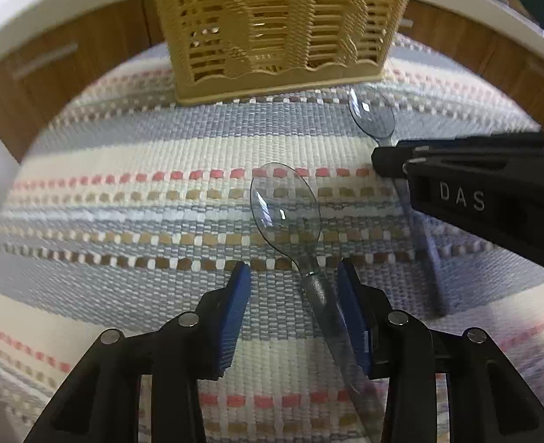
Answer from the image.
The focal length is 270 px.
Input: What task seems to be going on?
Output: The robot seems to be picking up or setting down a spoon on a striped woven mat, near a tan basket.
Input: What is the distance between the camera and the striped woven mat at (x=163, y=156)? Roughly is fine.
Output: 7 inches
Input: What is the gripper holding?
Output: The gripper's fingers are on either side of a spoon's handle, but it isn't clear whether they are gripping it.
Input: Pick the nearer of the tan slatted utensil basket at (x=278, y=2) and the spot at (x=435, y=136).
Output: the tan slatted utensil basket at (x=278, y=2)
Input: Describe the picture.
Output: A black gripper reaches over a striped woven mat where two dark, shiny spoons lie, with a tan slatted basket behind them.
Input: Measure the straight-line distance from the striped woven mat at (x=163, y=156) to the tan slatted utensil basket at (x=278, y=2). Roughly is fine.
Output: 5 inches
